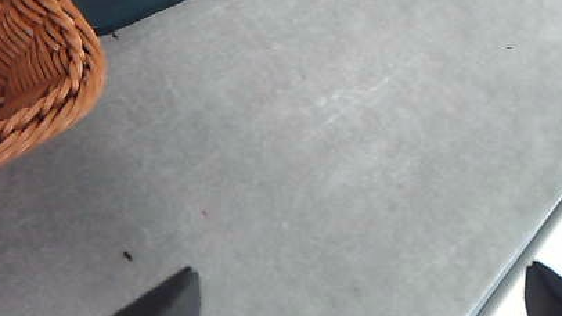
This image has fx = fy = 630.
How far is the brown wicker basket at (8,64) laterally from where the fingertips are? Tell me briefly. It's 16.5 cm to the left.
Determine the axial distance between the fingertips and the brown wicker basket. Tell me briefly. 17.9 cm in the pointing direction.
